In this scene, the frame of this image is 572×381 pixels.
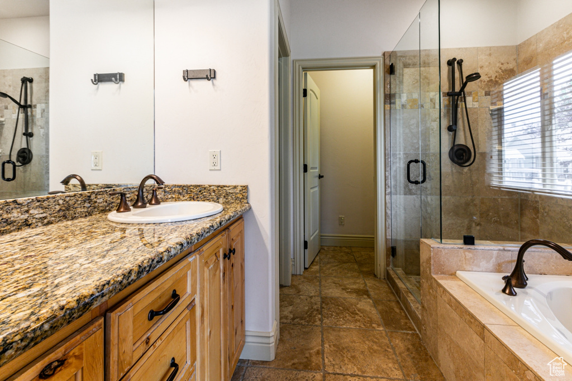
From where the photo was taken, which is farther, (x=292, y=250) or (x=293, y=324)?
(x=292, y=250)

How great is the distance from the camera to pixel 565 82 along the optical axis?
149cm

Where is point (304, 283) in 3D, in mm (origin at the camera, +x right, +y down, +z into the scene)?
(175, 873, 2438)

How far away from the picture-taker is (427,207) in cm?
187

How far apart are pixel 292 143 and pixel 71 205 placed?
1829 millimetres

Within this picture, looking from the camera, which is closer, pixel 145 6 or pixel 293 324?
pixel 145 6

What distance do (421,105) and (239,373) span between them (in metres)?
2.12

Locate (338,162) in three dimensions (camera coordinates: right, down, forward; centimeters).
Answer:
(73, -39, 360)

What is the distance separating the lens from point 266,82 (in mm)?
1417

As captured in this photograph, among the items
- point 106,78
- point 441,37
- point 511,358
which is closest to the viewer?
point 511,358

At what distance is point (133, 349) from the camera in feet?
1.76

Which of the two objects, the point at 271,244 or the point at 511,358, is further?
the point at 271,244

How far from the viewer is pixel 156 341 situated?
0.62m

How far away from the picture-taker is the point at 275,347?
60.2 inches

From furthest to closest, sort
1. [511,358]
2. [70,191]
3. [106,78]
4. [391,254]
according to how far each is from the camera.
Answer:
[391,254] > [106,78] > [70,191] > [511,358]

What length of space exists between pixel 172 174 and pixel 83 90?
1.83ft

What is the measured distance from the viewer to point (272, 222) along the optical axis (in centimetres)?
148

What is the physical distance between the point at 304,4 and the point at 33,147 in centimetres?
263

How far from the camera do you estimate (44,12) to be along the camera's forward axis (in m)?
0.90

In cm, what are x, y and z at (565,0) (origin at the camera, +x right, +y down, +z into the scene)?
(155, -105, 144)

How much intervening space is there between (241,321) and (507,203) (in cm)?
184

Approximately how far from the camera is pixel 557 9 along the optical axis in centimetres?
149

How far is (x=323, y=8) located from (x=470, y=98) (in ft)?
5.49
